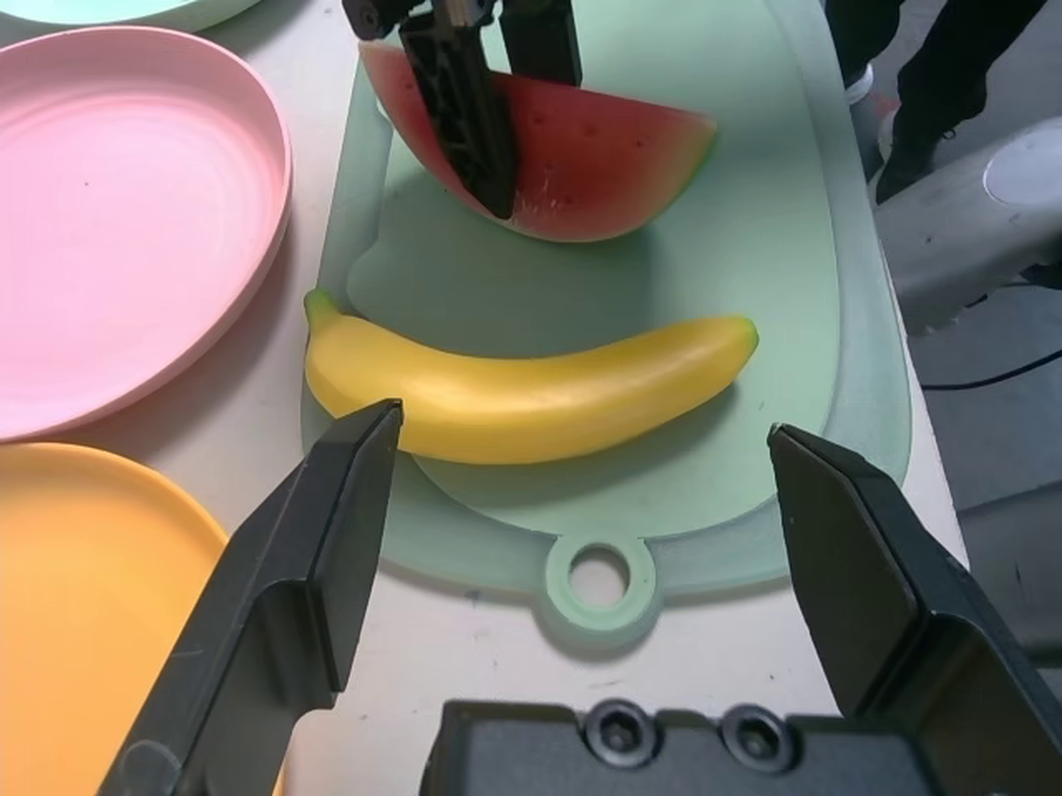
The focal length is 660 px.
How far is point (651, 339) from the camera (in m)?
0.200
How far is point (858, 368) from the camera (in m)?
0.214
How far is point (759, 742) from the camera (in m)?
0.062
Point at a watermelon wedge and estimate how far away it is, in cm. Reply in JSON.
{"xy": [606, 161], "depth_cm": 19.6}
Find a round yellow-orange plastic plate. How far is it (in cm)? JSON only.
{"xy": [108, 551], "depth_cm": 21.0}
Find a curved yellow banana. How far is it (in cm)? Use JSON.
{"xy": [477, 410], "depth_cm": 19.2}
